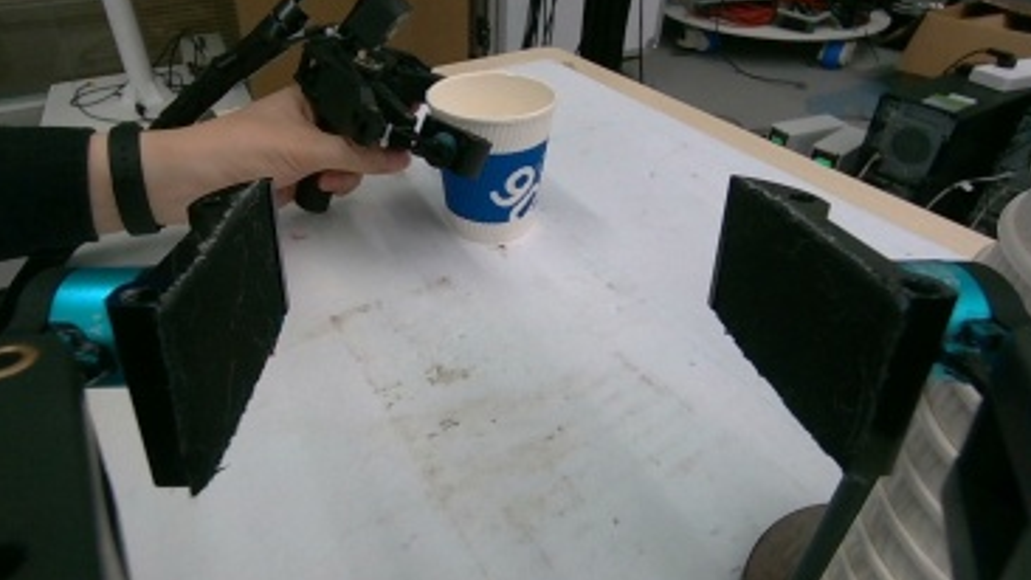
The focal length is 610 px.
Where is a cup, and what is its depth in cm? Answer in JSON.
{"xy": [497, 102], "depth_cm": 40.9}
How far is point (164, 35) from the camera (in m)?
2.33
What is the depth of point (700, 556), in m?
0.23
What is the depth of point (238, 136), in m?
0.35
